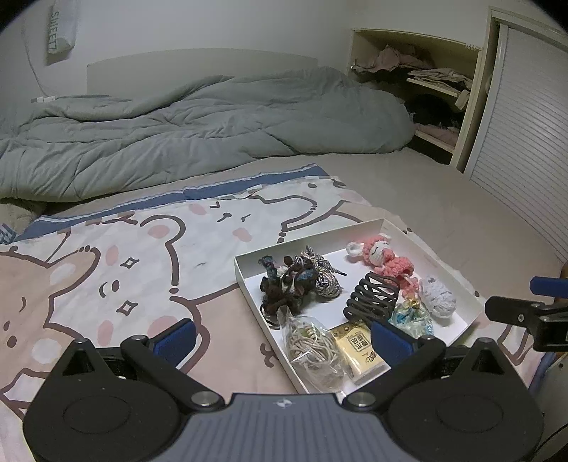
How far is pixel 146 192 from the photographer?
0.631m

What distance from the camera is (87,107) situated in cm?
64.9

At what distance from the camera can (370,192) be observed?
2.363 feet

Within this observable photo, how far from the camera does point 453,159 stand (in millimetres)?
942

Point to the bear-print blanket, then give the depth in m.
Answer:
(106, 256), 0.414 m

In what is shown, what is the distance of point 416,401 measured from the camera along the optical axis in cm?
5.4

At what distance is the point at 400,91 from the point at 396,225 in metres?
1.158

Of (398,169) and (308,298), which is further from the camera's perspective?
(398,169)

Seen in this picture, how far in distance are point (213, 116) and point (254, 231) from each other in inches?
21.36

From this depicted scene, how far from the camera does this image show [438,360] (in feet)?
0.257

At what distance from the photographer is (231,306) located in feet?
1.234

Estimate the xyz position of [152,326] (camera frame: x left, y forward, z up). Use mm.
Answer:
(183, 329, -93)

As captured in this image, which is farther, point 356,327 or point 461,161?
point 461,161

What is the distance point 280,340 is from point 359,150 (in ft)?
2.876

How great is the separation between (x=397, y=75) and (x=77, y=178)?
1.428m

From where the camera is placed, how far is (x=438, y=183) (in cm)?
84.1

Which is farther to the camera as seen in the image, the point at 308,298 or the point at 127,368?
the point at 308,298

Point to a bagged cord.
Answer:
(312, 347)

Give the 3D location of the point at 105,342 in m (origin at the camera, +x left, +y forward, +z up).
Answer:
(0.250, 0.297, -0.116)
